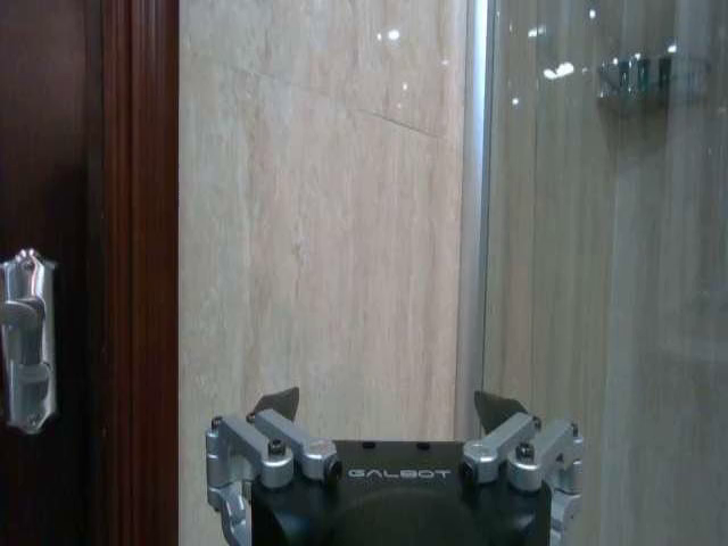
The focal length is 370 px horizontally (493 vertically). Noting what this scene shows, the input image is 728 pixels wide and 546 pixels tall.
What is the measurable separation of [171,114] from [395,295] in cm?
36.4

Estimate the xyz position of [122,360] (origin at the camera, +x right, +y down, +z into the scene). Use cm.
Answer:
(-24.0, 6.0, 35.9)

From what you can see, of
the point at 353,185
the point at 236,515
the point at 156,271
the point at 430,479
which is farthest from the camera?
the point at 353,185

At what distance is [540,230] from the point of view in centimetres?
60.6

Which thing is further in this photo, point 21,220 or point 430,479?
point 21,220

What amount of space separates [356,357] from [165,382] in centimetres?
26.0

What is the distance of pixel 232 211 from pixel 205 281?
0.223 ft

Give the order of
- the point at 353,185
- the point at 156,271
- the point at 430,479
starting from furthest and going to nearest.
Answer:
1. the point at 353,185
2. the point at 156,271
3. the point at 430,479

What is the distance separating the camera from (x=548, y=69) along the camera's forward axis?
1.972 ft

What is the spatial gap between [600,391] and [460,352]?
230 millimetres

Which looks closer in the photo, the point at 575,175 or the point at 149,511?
the point at 149,511

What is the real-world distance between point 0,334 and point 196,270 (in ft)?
0.613

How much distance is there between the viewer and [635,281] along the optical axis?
0.507 meters

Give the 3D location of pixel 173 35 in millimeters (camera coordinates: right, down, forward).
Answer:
(-193, -182, 365)

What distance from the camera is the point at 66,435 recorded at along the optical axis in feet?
1.368

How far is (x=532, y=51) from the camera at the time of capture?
2.036 ft

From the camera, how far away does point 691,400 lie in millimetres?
461

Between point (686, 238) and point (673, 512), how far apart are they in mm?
266

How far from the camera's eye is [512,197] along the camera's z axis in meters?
0.645

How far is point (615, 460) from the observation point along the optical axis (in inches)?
20.50

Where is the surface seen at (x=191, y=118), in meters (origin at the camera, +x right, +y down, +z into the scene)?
(-0.190, -0.130, 0.397)

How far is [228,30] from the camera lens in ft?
1.364

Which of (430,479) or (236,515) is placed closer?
(430,479)
